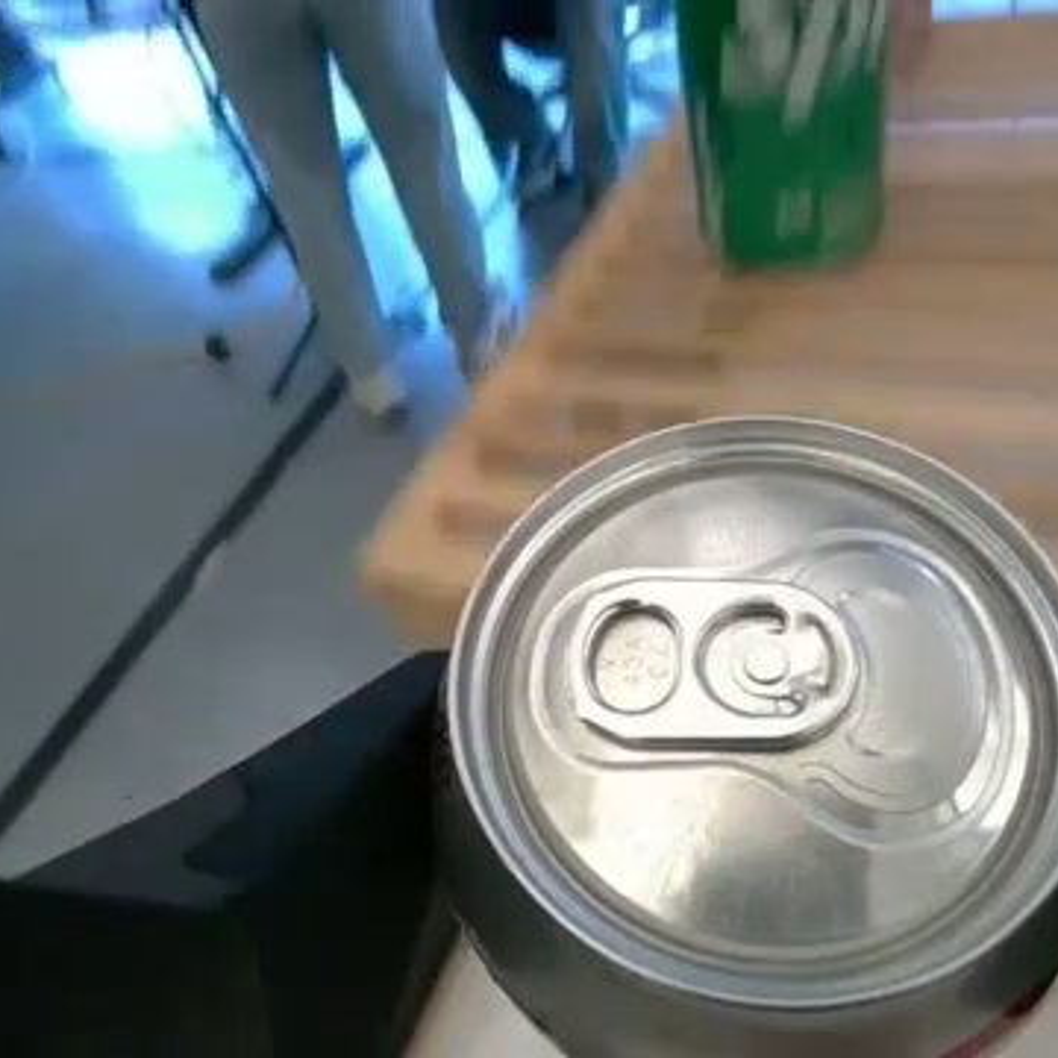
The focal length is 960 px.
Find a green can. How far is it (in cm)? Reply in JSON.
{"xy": [783, 57], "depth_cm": 27.1}
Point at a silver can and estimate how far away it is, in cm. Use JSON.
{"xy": [768, 818], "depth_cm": 7.5}
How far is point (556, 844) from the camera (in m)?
0.074
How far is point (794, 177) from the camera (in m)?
0.303
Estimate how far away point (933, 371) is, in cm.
28.2
